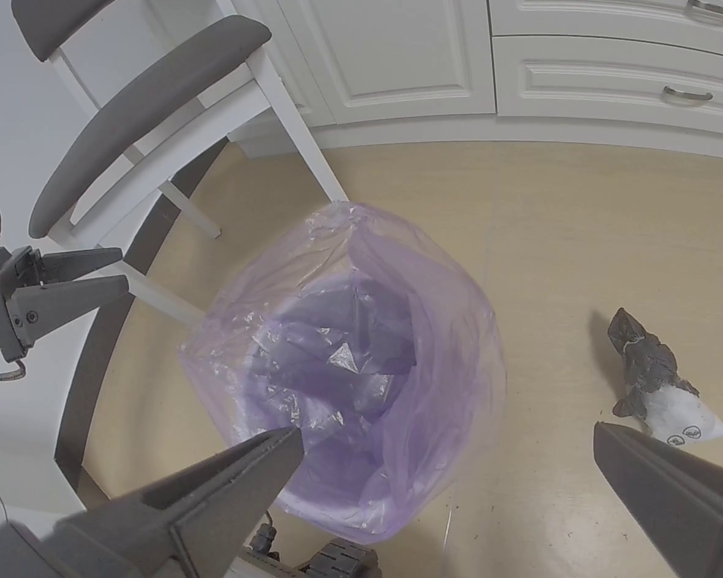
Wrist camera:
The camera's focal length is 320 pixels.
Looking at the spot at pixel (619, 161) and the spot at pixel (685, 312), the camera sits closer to the spot at pixel (685, 312).
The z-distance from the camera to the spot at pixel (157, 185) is 36.2 cm.
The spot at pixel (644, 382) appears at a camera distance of 26.8 cm.
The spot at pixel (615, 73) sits 38.2 cm from the camera.
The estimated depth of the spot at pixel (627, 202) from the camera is 46.3 cm.
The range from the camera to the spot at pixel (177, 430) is 62.6 cm.
